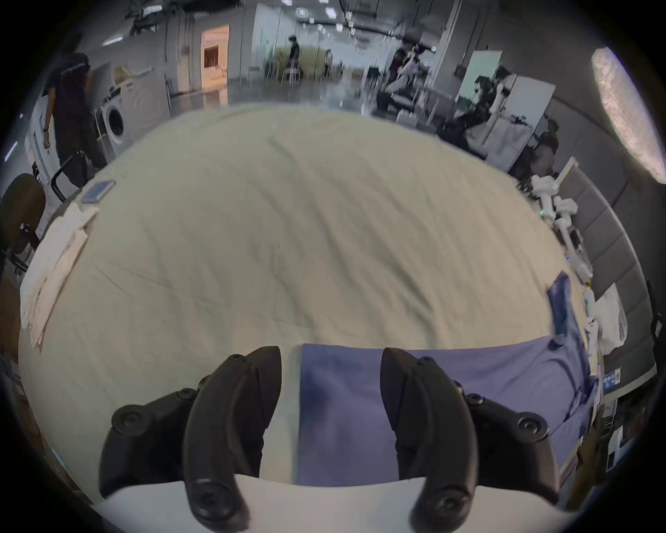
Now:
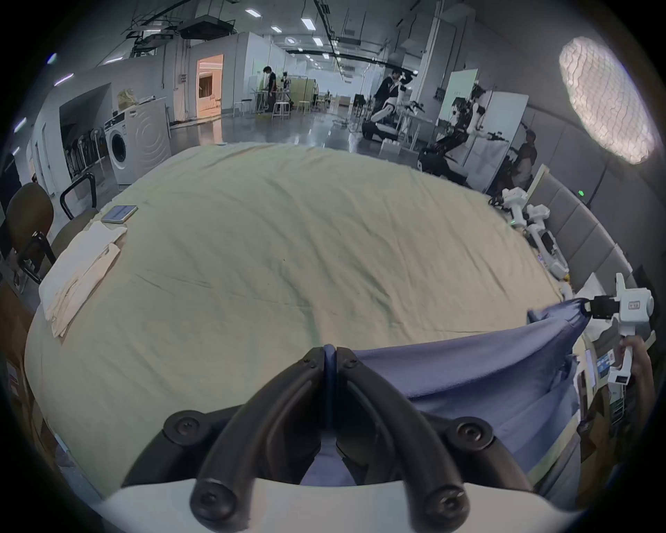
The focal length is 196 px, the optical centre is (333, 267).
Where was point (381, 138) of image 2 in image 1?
[397, 109]
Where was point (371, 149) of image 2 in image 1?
[386, 117]
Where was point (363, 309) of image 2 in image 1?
[394, 327]
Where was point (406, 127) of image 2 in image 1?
[423, 101]
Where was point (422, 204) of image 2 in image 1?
[455, 179]
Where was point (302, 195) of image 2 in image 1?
[310, 156]
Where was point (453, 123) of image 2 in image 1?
[474, 101]
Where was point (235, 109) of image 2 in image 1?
[242, 78]
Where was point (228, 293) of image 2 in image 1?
[196, 298]
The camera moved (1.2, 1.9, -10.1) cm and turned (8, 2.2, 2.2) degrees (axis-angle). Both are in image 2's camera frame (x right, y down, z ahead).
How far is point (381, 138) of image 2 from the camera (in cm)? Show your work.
Same point in image 1: (397, 109)
Lens distortion: too large to triangulate
Depth by eye: about 303.2 cm
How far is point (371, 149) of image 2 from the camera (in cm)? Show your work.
Same point in image 1: (386, 117)
Lens distortion: too large to triangulate
Depth by eye: about 288.9 cm
